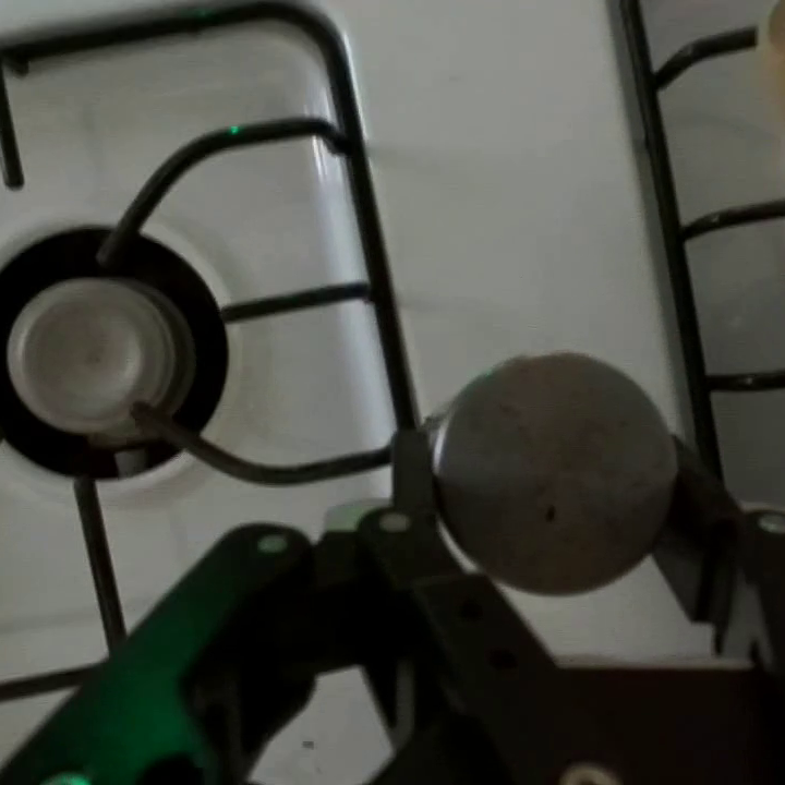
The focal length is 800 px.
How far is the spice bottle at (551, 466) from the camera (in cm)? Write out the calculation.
Physical span ≈ 4.3 cm
Edge pixels: (493, 368), (618, 578)
Span in the image = √((618 − 493)² + (578 − 368)²) = 244 px
Depth = focal length × physical span ÷ span in the image = 800 × 4.3 ÷ 244 = 14.1 cm
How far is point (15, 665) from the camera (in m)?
0.324
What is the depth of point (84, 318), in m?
0.302
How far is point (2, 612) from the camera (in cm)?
32.3
